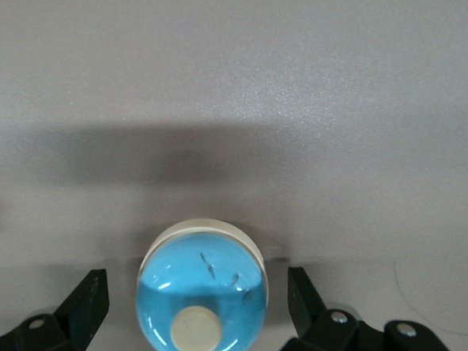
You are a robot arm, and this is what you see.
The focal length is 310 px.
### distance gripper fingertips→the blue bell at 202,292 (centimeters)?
4.4

